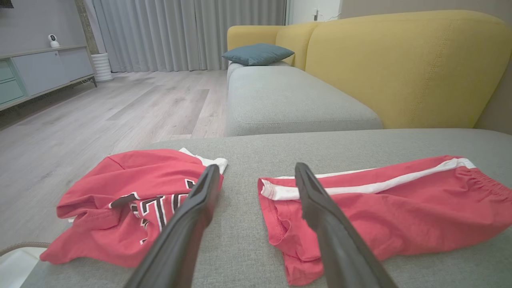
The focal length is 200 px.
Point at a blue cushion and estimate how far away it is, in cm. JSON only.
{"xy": [260, 54], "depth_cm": 159.2}
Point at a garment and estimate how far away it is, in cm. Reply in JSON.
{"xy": [424, 206], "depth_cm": 21.1}
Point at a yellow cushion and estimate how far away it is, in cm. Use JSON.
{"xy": [417, 62], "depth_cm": 59.4}
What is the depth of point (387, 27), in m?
0.722
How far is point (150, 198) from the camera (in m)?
0.216
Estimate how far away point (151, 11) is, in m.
2.982
